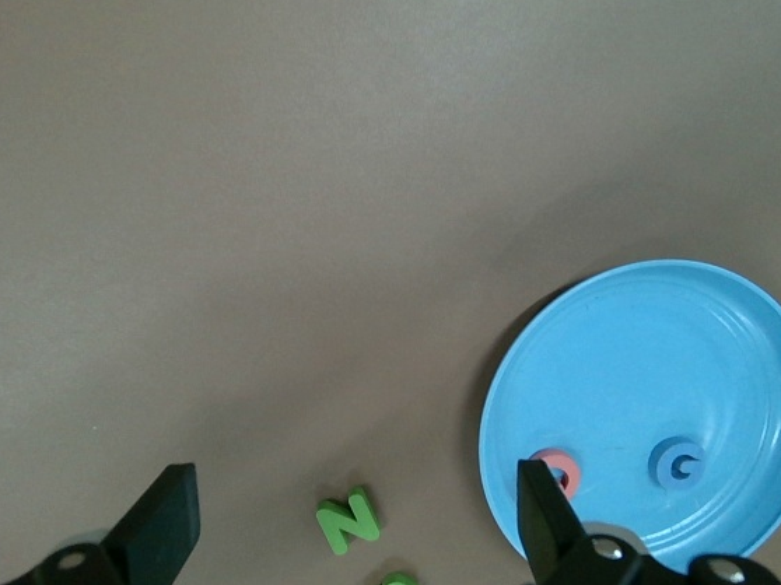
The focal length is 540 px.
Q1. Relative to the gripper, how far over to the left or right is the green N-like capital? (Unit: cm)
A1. left by 1.3 cm

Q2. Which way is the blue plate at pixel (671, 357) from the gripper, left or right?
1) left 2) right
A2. 2

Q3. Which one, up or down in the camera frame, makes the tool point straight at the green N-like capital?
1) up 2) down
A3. 2

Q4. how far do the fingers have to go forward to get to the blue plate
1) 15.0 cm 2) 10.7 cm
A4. 1

